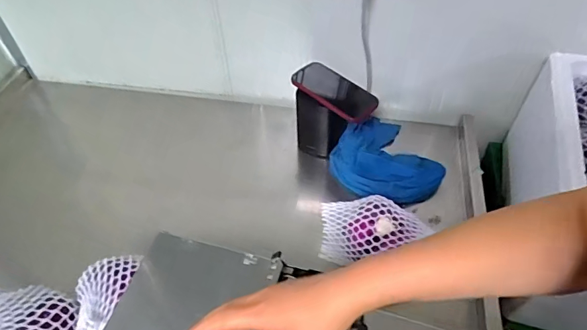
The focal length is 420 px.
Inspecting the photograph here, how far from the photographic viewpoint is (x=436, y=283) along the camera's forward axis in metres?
0.375

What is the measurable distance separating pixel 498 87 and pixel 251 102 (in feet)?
1.787

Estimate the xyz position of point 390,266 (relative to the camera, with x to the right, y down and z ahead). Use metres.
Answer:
(0.088, 0.092, 0.380)

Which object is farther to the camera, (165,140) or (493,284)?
(165,140)

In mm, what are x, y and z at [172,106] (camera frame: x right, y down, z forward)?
(-302, -146, 1040)

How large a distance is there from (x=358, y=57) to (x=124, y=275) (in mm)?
639

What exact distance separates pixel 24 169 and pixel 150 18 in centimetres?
51.0

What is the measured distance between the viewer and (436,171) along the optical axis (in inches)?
31.05

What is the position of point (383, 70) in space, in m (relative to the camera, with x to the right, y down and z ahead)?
(0.194, -0.203, 0.893)

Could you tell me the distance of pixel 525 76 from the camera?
0.849m

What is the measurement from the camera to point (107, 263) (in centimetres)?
59.4

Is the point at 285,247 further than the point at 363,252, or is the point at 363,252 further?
the point at 285,247

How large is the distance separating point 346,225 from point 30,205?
0.811m

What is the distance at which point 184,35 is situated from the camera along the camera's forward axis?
88.1 centimetres

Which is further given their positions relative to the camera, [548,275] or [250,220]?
[250,220]

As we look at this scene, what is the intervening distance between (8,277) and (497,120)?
45.24 inches

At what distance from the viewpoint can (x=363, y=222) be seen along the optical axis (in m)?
0.646

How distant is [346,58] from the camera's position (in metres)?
0.915

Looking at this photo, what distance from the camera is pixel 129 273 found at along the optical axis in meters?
0.600

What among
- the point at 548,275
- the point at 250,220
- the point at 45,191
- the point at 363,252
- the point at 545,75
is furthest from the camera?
the point at 250,220

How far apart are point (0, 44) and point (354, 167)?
0.842 metres

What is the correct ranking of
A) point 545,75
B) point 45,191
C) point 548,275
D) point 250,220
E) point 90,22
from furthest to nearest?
1. point 250,220
2. point 45,191
3. point 90,22
4. point 545,75
5. point 548,275

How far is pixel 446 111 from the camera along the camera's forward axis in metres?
0.934
